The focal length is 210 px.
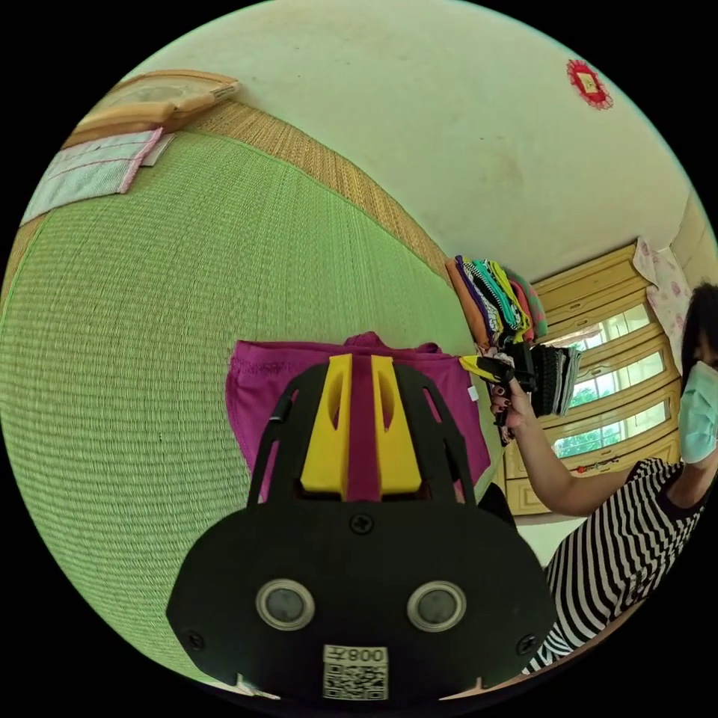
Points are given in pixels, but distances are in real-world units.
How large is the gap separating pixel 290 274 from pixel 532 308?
6.020 feet

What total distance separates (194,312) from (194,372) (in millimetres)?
73

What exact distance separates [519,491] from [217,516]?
2.676 meters

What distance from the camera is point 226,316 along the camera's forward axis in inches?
8.96

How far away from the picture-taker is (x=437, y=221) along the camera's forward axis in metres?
1.054

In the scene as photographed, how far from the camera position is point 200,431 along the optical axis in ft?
0.573

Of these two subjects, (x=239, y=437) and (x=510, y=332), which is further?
(x=510, y=332)

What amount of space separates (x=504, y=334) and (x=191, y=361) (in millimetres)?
1342

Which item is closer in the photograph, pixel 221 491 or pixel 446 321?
pixel 221 491

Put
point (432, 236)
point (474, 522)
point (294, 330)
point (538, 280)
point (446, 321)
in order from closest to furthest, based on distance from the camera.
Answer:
point (474, 522) → point (294, 330) → point (446, 321) → point (432, 236) → point (538, 280)

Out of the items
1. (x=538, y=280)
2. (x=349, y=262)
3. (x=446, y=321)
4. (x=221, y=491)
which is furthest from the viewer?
(x=538, y=280)

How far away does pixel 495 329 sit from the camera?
1.019m

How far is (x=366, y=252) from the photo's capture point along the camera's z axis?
50.8 cm

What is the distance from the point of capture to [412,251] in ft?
2.605

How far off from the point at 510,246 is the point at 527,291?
1.293ft

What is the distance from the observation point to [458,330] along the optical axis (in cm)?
92.9

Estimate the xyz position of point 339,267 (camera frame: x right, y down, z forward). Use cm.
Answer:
(-4.4, -20.3, 41.7)

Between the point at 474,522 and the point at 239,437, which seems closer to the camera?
the point at 474,522

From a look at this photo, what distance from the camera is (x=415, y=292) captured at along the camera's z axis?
2.192ft

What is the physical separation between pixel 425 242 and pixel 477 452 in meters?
1.053

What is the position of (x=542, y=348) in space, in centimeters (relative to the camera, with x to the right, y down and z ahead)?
(150.3, -12.7, 134.4)

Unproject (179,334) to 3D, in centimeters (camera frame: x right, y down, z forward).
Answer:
(-20.2, -3.2, 18.0)

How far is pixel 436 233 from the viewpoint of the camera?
115.3 cm
